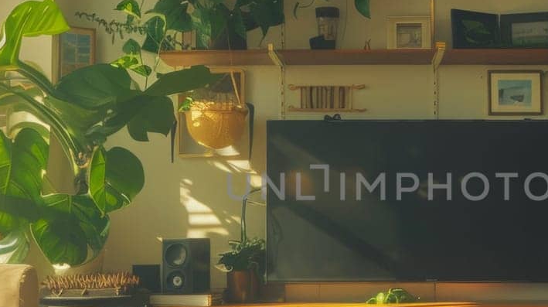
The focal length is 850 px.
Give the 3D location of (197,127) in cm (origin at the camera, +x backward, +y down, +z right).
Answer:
(-355, -11, -30)

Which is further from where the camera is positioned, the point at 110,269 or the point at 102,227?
the point at 110,269

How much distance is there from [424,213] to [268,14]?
1022mm

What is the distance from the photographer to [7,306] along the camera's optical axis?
2760 millimetres

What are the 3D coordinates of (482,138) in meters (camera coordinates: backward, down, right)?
(-3.42, -0.07, 0.86)

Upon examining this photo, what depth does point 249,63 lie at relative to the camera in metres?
3.71

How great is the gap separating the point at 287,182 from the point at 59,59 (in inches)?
43.3

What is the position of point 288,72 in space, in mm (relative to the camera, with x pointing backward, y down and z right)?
(-3720, -351, 68)

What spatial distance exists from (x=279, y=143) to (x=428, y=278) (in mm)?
827

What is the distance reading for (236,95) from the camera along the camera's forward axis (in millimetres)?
3721

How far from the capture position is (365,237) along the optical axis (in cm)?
344

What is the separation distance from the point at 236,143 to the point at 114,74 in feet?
3.12

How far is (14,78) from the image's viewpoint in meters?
3.32

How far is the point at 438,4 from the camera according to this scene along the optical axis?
367 cm

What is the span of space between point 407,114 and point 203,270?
108 cm

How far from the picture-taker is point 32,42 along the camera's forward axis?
3690mm

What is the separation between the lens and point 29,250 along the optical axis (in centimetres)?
361

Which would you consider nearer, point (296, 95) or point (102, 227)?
point (102, 227)

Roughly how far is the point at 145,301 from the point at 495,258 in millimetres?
1379

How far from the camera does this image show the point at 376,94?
3.66 meters

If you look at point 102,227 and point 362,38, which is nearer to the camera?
point 102,227
